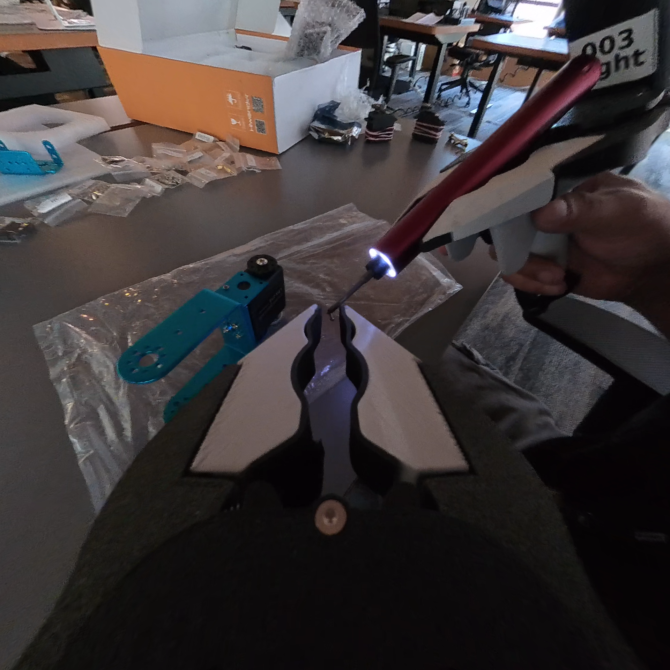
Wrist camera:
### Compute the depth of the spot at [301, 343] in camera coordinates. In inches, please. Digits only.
4.1

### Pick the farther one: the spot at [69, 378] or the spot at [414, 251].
spot at [69, 378]

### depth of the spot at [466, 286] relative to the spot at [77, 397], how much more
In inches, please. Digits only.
3.6

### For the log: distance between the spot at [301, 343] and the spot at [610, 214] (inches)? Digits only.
7.8

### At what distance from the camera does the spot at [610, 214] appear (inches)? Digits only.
6.4

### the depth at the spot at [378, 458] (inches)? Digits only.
2.7

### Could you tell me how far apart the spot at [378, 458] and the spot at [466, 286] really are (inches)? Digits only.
9.4

